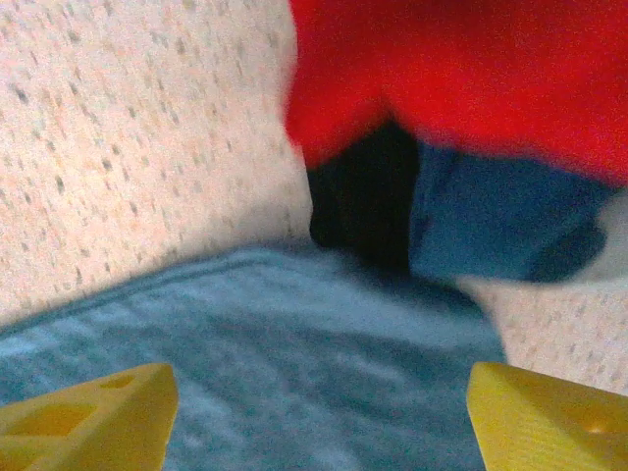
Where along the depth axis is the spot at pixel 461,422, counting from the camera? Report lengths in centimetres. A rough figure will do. About 15 cm.
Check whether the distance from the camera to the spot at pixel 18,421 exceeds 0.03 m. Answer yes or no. Yes.
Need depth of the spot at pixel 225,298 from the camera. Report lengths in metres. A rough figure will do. About 0.14 m.
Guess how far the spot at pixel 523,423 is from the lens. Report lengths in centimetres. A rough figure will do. About 7 cm.
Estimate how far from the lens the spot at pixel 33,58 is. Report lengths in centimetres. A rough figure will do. About 13 cm.
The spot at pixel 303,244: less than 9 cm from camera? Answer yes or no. No.
